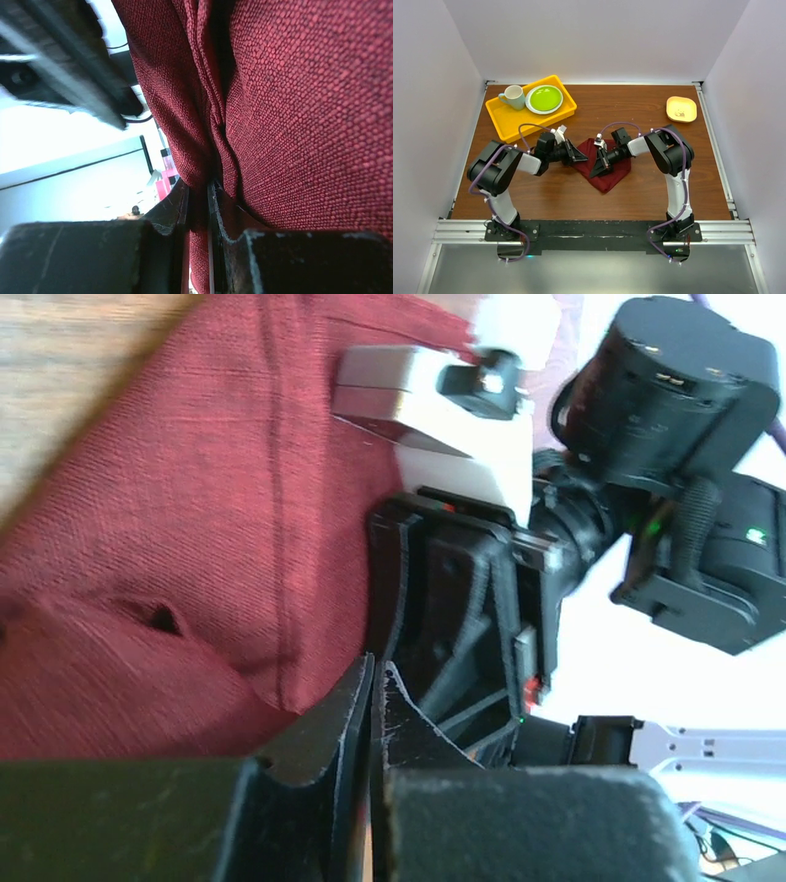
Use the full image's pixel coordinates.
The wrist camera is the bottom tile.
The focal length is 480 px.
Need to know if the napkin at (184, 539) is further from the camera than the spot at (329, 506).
No
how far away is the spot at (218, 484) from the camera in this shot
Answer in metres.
0.122 m
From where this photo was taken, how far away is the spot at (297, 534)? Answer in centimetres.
15.0 cm
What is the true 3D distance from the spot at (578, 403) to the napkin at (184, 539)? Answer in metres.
0.168 m
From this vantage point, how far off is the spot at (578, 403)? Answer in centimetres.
20.2 cm
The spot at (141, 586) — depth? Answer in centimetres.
10.6 cm
